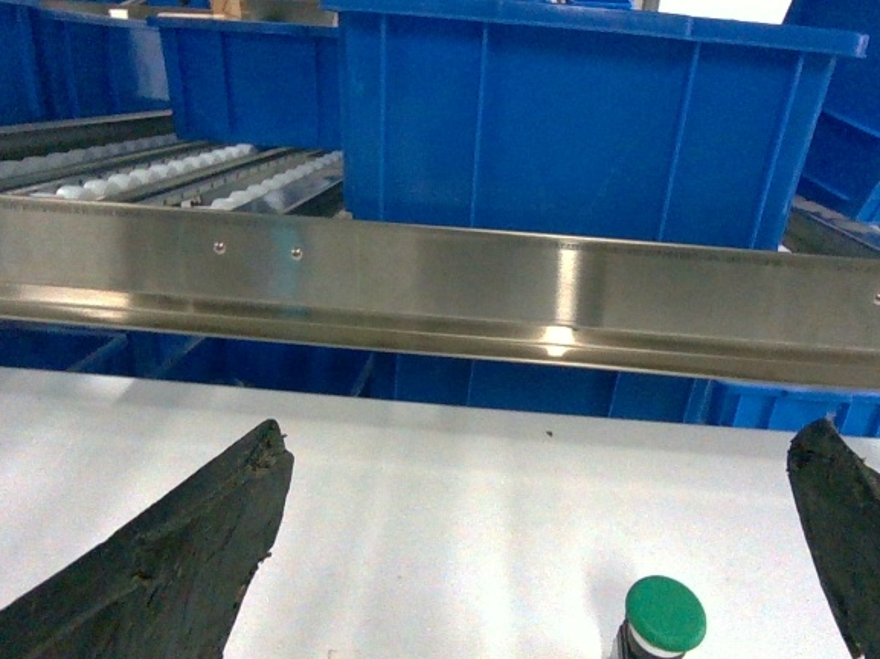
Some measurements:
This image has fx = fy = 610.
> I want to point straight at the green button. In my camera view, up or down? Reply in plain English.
Nudge it down.
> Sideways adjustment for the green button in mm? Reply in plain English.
Approximately 73 mm right.
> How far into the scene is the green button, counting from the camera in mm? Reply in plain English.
Somewhere near 286 mm.
